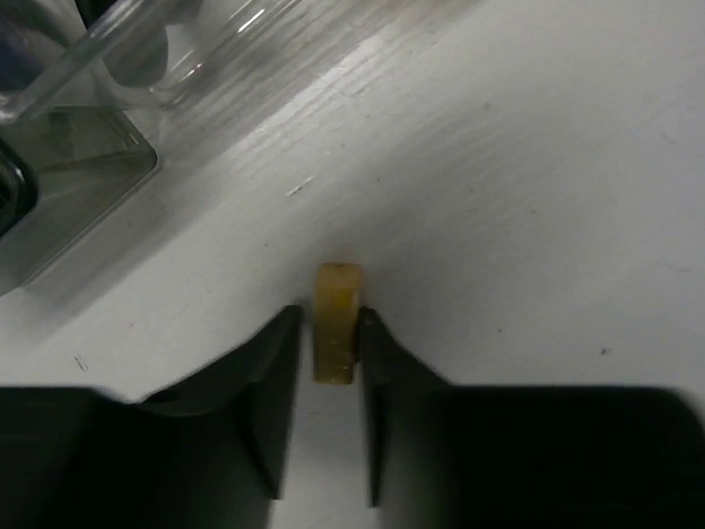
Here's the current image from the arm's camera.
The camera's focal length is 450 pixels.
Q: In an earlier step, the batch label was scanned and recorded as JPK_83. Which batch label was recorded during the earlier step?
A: JPK_83
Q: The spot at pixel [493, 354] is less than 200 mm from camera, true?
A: yep
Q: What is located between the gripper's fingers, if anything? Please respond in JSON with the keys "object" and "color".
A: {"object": "small rectangular block", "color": "yellowish tan"}
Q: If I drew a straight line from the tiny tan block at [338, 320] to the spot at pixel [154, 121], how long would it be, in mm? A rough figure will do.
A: 83 mm
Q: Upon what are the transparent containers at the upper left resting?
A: A pale, scuffed flat surface
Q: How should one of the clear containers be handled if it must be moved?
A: Gently, keeping it upright
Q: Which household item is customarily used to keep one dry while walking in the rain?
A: An umbrella
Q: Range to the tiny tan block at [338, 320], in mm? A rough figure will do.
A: 139 mm
